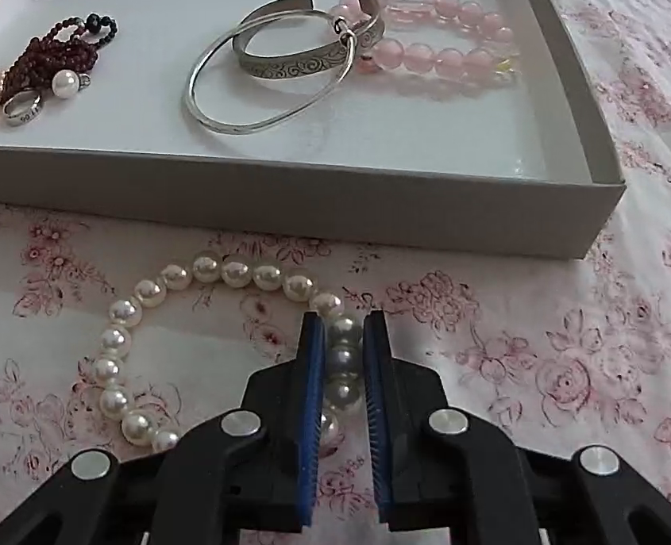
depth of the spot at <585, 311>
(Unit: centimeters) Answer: The spot at <585, 311> sits about 13.3 cm away.
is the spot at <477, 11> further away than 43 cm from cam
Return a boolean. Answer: false
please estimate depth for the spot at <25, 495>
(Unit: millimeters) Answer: I'd estimate 104 mm.
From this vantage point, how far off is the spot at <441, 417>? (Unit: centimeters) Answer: About 8.1 cm.
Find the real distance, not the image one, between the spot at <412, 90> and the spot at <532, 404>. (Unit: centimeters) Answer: That's roughly 12.8 cm.
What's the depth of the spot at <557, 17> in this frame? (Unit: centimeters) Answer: Its depth is about 16.3 cm.
